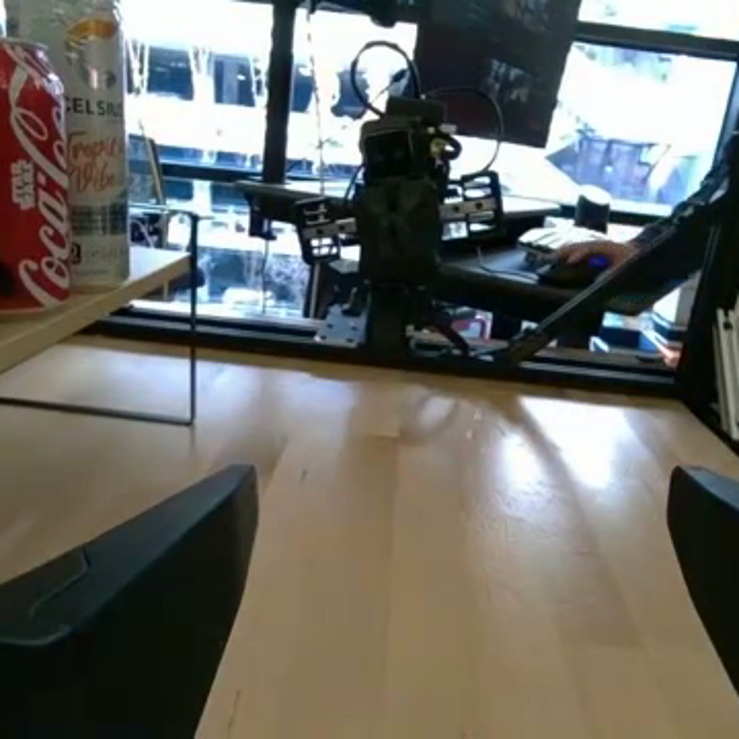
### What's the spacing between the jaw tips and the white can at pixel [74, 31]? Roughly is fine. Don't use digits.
thirty-four centimetres

